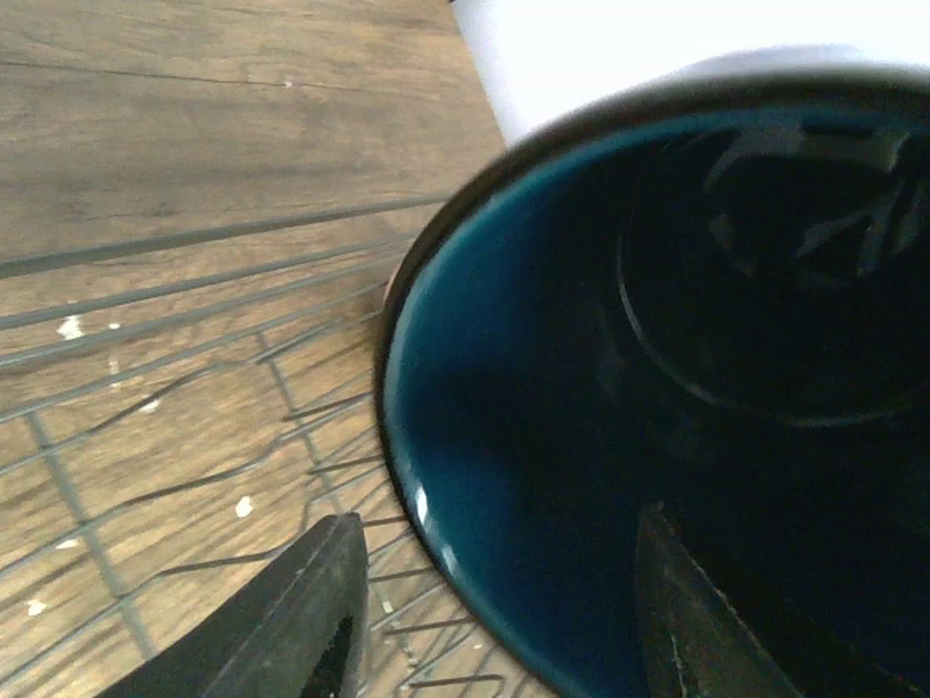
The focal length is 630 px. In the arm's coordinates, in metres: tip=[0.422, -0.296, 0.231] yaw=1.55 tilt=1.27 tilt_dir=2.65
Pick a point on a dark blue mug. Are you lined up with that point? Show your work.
Dark blue mug: at (687, 368)
Where the gripper would land if lowered vertically: (499, 549)
Error right in the image ≈ 0.045 m
Error up in the image ≈ 0.046 m
Image right, in the arm's axes = (cos(yaw), sin(yaw)) = (cos(1.55), sin(1.55)) = (0.021, 1.000)
Image up, in the arm's axes = (-sin(yaw), cos(yaw)) = (-1.000, 0.021)
Move = error right × image right + error up × image up = 0.045 × (0.021, 1.000) + 0.046 × (-1.000, 0.021) = (-0.045, 0.046) m
Target = tip + move = (0.422, -0.296) + (-0.045, 0.046) = (0.377, -0.250) m
Distance to move = √((-0.045)² + 0.046²) = 0.064 m
Lined up (within 0.02 m)? 0.064 ≥ 0.02, so no
